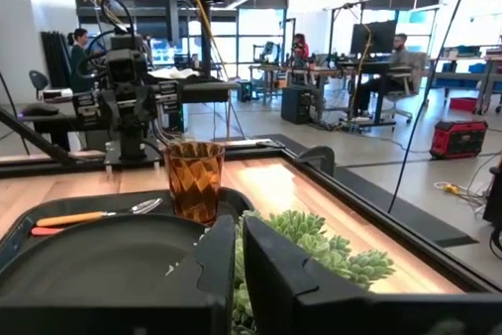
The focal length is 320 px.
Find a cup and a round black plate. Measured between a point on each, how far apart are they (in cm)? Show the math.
Cup: at (187, 180), depth ≈ 45.9 cm
Round black plate: at (106, 260), depth ≈ 39.4 cm
Difference across the image ≈ 13.5 cm
Depth difference = 45.9 - 39.4 = 6.5 cm
Distance = √(difference across the image² + depth difference²) = √(13.5² + 6.5²) = 15.0 cm
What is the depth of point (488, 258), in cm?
186.3
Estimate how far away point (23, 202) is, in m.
0.584
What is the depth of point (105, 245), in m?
0.418
